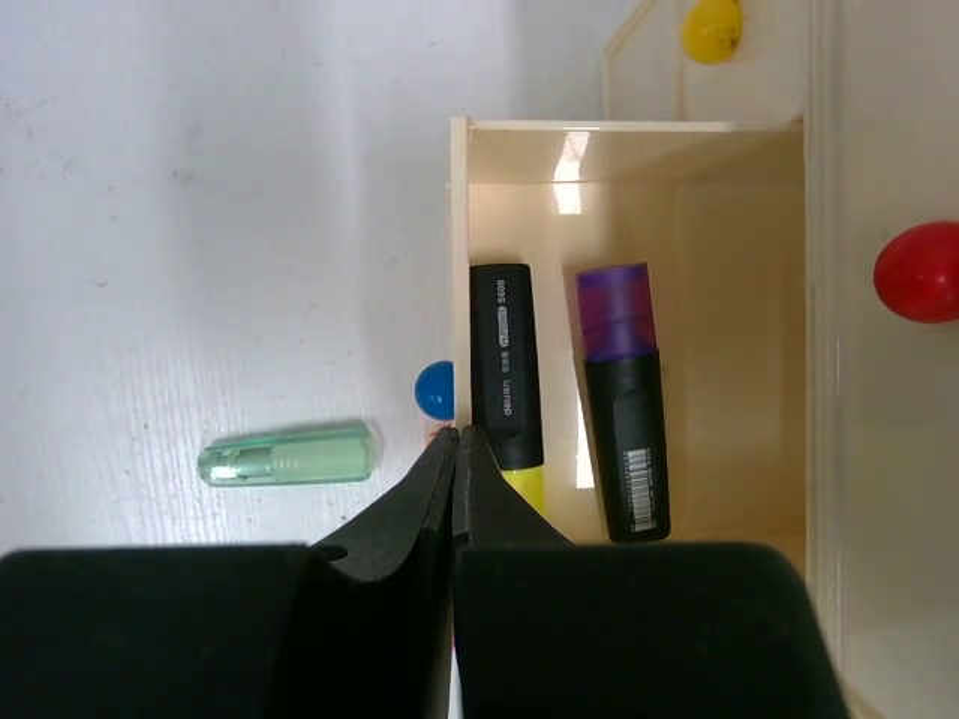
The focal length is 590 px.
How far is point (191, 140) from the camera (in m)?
0.277
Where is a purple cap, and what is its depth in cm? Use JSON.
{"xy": [615, 292], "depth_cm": 21.1}
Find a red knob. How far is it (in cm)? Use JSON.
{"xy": [917, 268], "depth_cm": 10.9}
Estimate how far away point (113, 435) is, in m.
0.289
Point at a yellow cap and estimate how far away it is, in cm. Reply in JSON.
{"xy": [531, 478], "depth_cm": 21.9}
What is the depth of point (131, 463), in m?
0.292
